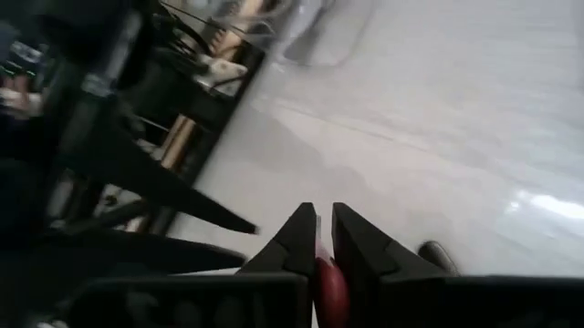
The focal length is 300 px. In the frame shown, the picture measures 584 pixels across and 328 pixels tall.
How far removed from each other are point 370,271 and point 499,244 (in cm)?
18.0

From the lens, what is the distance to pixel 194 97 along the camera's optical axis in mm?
450

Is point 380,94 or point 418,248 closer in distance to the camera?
point 418,248

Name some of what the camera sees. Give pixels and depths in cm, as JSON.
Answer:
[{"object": "red handle", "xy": [330, 282], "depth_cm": 7.2}]

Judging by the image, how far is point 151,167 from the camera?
0.110 metres

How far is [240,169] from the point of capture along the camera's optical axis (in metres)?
0.412

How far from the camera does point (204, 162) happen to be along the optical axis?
487mm

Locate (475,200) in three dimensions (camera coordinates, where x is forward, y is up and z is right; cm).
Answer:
(21.5, -2.6, 13.2)

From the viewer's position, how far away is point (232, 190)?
40.8 cm

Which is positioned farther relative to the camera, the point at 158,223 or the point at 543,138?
the point at 158,223

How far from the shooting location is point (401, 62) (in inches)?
11.73

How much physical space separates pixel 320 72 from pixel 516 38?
0.201m

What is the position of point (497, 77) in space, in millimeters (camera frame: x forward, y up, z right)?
(234, 71, 161)

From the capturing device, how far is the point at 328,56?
373 millimetres

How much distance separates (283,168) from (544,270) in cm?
25.2

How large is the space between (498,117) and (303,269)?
23.1 centimetres

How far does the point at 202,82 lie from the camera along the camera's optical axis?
19.19 inches
